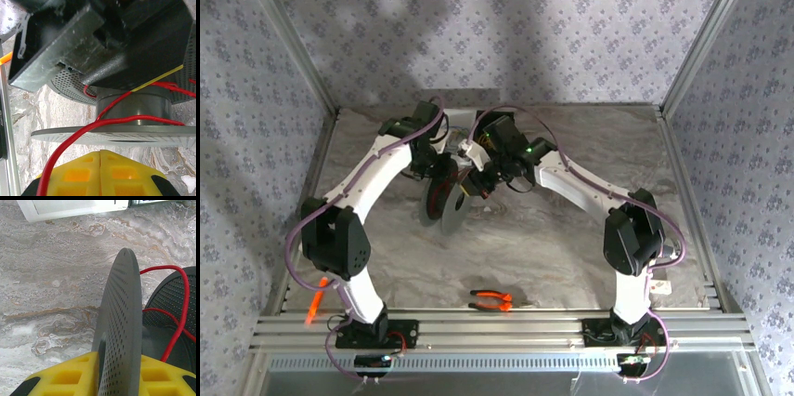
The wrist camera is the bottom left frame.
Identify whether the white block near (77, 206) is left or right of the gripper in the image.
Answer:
Left.
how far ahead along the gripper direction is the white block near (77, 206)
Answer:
Approximately 14 centimeters.
